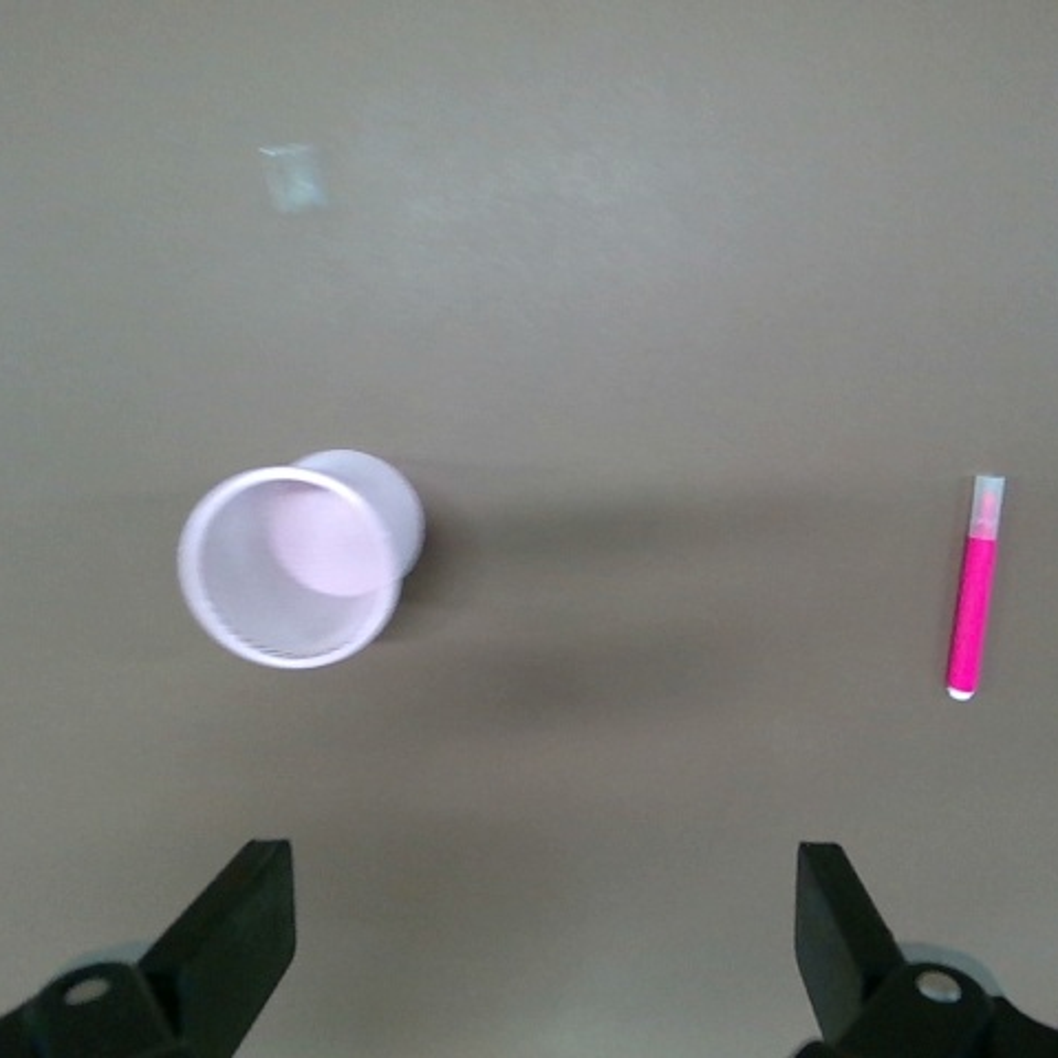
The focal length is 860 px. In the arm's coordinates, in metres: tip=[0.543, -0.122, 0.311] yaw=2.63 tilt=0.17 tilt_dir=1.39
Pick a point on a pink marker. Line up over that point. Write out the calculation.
Pink marker: at (979, 556)
Spot straight below the gripper: (551, 514)
Error right in the image ≈ 0.240 m
Error up in the image ≈ -0.028 m
Image right, in the arm's axes = (cos(yaw), sin(yaw)) = (cos(2.63), sin(2.63)) = (-0.872, 0.490)
Image up, in the arm's axes = (-sin(yaw), cos(yaw)) = (-0.490, -0.872)
Move = error right · image right + error up · image up = 0.240 · (-0.872, 0.490) + (-0.028) · (-0.490, -0.872) = (-0.196, 0.142) m
Target = tip + move = (0.543, -0.122) + (-0.196, 0.142) = (0.347, 0.020) m
Distance to move = √((-0.196)² + 0.142²) = 0.242 m
Lined up already (within 0.02 m)? 0.242 ≥ 0.02, so no
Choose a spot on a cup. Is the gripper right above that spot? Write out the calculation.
Cup: at (298, 552)
Spot straight below the gripper: (551, 514)
Error right in the image ≈ -0.130 m
Error up in the image ≈ -0.010 m
Image right, in the arm's axes = (cos(yaw), sin(yaw)) = (cos(2.63), sin(2.63)) = (-0.872, 0.490)
Image up, in the arm's axes = (-sin(yaw), cos(yaw)) = (-0.490, -0.872)
Move = error right · image right + error up · image up = -0.130 · (-0.872, 0.490) + (-0.010) · (-0.490, -0.872) = (0.118, -0.055) m
Target = tip + move = (0.543, -0.122) + (0.118, -0.055) = (0.661, -0.177) m
Distance to move = √(0.118² + (-0.055)²) = 0.130 m
Lined up (within 0.02 m)? 0.130 ≥ 0.02, so no
